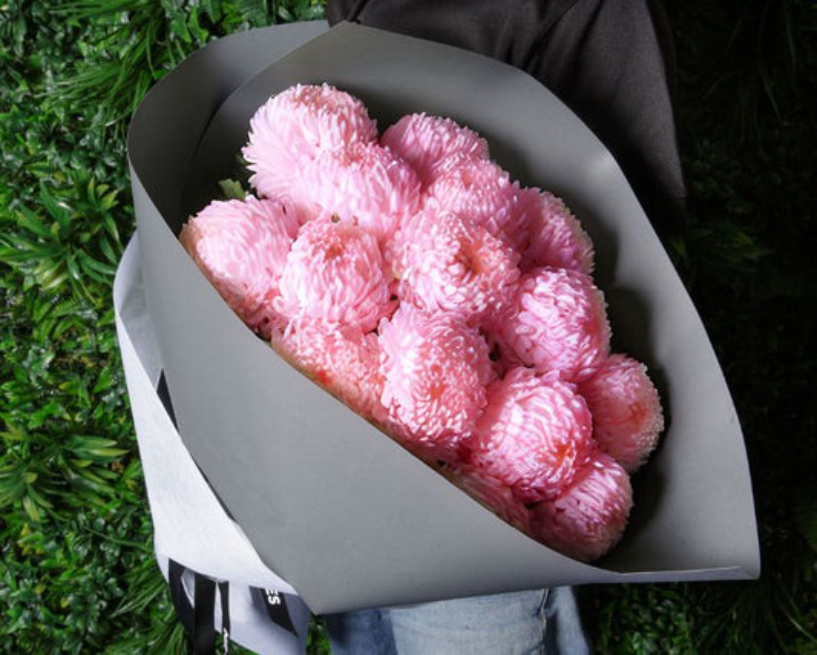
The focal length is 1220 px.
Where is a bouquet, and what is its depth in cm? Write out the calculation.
Location: (437, 310)
Endpoints: (249, 126), (630, 494)
Size in the image = √((630 - 249)² + (494 - 126)²) = 530 px
Physical size ≈ 39.3 cm
Depth = focal length · physical size / size in the image = 1220 · 39.3 / 530 = 90.5 cm
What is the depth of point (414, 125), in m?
1.01
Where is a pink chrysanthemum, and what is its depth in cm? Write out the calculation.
Location: (433, 378)
Endpoints: (420, 312), (448, 459)
Size in the image = √((448 - 420)² + (459 - 312)²) = 150 px
Physical size ≈ 10.5 cm
Depth = focal length · physical size / size in the image = 1220 · 10.5 / 150 = 85.4 cm
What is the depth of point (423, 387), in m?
0.84
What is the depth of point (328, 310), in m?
0.87
